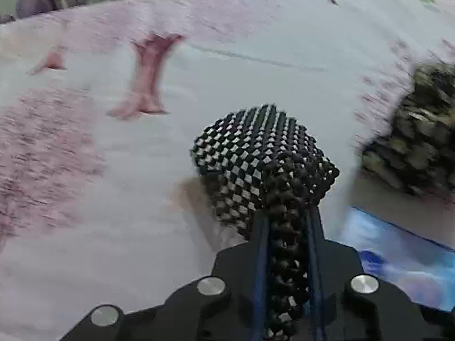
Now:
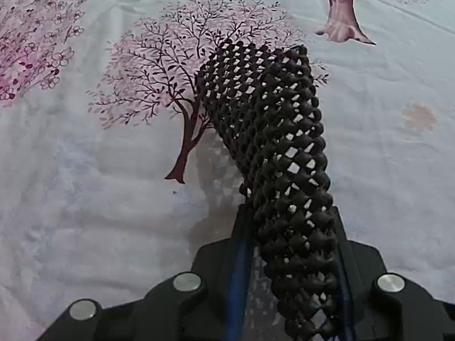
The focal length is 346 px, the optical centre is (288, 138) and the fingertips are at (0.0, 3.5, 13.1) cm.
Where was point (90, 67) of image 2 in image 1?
out of view
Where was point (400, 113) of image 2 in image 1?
[162, 197]
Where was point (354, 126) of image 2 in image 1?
[109, 221]
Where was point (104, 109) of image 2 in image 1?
out of view
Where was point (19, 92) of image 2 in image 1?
out of view
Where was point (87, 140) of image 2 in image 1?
out of view
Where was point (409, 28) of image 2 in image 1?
[217, 77]
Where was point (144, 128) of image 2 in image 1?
out of view
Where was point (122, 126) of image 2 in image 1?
out of view
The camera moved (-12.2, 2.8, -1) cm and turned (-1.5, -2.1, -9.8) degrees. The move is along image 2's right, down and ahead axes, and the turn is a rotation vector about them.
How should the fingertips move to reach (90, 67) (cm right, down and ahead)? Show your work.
In image 1: out of view, so can't triangulate
Estimated depth: about 17.0 cm
Right of the camera: about -11.2 cm
Down from the camera: about -4.0 cm
Offset = (right, down, depth) - fingertips = (-11.2, -4.0, 17.0) - (0.0, 3.5, 13.1) = (-11.2, -7.5, 3.9) cm
Between the fingers? no
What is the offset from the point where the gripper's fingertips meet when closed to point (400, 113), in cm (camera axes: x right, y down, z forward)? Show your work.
In image 1: (162, 197)
Lens distortion: small
Corrected for the turn = (162, 197) rotated by (1.5, 2.1, 9.8) degrees = (169, 166)
Shift in x = 169 - 400 = -231 px
Pixels from centre = 169 - 288 = -119 px
Depth = (focal length * move right - pixels from centre * move ahead) / shift = (346 * (-12.2) - (-119) * (-1)) / (-231) = (-4221.2 - 119) / (-231) = -4340.2 / (-231) = 18.8 cm
Right of the camera: about 6.4 cm
Down from the camera: about -1.4 cm
Offset = (right, down, depth) - fingertips = (6.4, -1.4, 18.8) - (0.0, 3.5, 13.1) = (6.4, -4.9, 5.7) cm
Between the fingers? no
